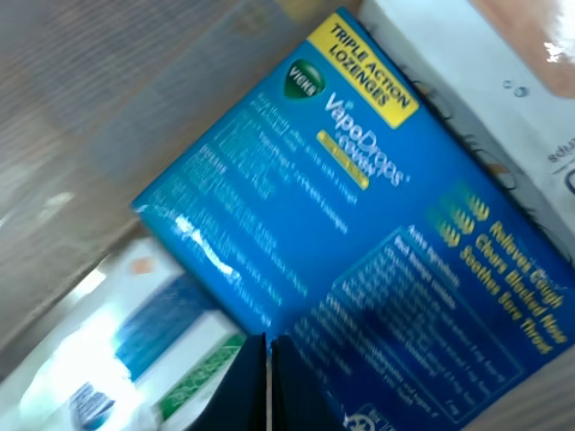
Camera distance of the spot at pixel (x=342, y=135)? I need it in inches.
Approximately 3.9 inches.
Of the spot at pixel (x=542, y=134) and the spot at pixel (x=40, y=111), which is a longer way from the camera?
The spot at pixel (x=40, y=111).
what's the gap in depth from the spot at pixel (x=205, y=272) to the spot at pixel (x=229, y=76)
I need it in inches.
Approximately 1.6 inches.
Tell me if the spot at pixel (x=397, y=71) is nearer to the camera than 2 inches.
Nope.
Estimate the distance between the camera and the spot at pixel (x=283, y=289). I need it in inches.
Approximately 4.0 inches.
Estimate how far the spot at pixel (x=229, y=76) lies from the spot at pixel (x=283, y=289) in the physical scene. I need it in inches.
Approximately 3.3 inches.
